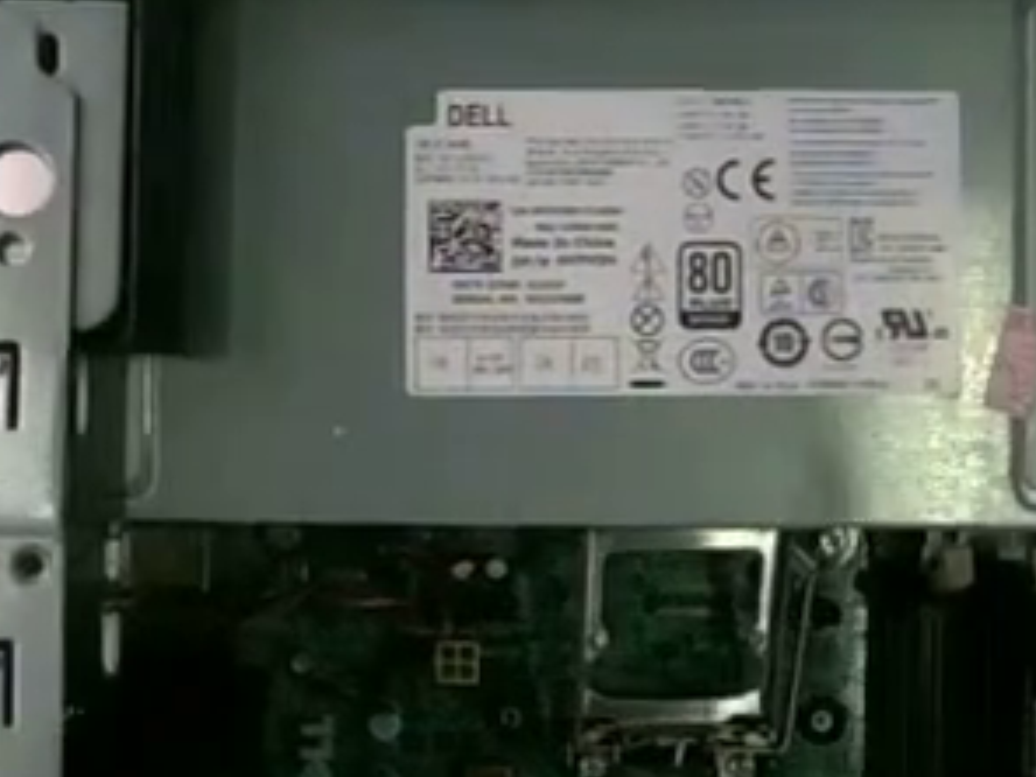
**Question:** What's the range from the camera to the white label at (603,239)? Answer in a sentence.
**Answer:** Looking through the camera, the white label at (603,239) is about 19.3 centimeters away.

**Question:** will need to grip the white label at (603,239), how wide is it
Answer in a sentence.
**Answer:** The breadth of the white label at (603,239) is about 4.2 centimeters.

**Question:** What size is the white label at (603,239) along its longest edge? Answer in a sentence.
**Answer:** Based on the photo, the length of the white label at (603,239) is estimated at 7.7 centimeters.

